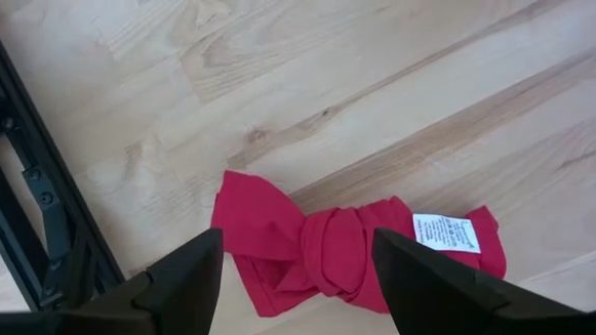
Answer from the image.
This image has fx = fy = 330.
* **fingertip-to-red cloth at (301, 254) distance:** 12 centimetres
